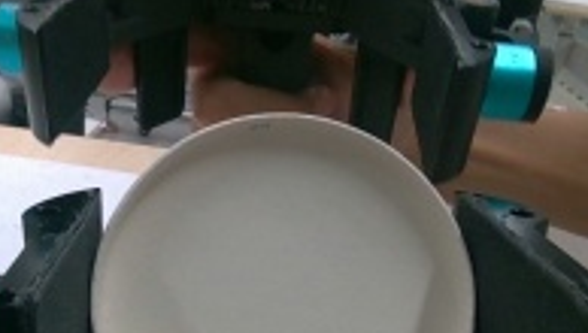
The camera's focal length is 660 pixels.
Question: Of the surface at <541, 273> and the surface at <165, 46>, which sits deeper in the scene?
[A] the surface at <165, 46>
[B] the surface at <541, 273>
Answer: [A]

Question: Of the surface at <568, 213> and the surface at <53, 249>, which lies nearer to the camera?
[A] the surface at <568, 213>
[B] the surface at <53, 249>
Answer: [B]

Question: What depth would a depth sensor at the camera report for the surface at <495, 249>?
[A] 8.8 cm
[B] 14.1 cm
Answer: [A]

